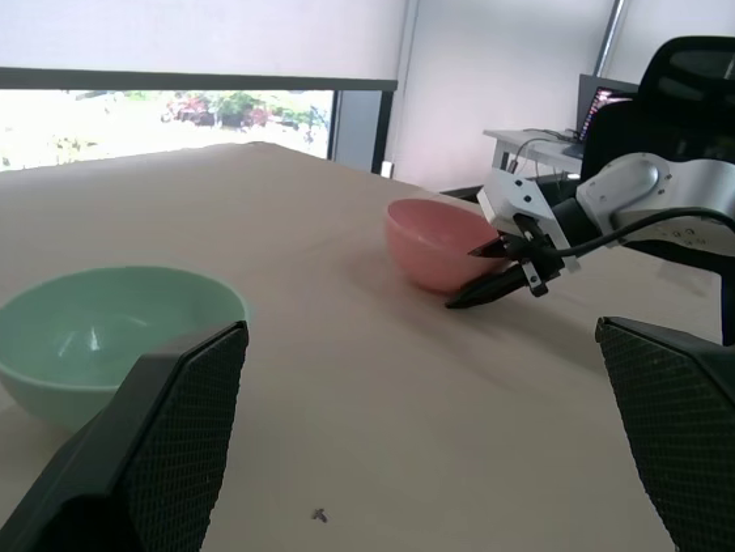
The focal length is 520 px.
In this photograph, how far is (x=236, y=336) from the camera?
9.6 centimetres

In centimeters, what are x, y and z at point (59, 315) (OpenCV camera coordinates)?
(-18.7, 2.4, 31.4)

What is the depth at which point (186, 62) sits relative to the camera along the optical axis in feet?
3.182

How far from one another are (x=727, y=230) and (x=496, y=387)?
0.187m

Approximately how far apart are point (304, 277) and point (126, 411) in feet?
1.356

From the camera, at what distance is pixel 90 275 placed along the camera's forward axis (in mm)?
334

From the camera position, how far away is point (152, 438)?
2.51 inches

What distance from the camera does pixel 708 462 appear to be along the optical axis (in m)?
0.069

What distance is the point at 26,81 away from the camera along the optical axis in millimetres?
774

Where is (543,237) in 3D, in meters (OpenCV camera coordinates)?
(0.126, -0.028, 0.370)

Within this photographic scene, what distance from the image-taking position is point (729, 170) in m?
0.345

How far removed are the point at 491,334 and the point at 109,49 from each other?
2.623ft

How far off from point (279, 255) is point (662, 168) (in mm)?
341

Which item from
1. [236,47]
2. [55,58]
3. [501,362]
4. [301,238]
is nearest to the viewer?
[501,362]

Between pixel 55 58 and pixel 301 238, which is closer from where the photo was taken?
pixel 301 238

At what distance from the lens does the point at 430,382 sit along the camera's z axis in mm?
351

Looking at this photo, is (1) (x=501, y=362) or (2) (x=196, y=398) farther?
(1) (x=501, y=362)

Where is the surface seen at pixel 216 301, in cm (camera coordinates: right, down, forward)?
(-9.8, 1.7, 33.7)

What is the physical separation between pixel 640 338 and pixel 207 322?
29.5 centimetres

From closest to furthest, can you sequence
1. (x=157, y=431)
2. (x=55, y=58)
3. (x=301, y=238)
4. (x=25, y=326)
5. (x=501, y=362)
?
(x=157, y=431), (x=25, y=326), (x=501, y=362), (x=301, y=238), (x=55, y=58)

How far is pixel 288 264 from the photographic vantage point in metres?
0.502

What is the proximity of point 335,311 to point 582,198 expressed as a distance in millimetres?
215

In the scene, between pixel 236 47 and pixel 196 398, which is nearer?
pixel 196 398
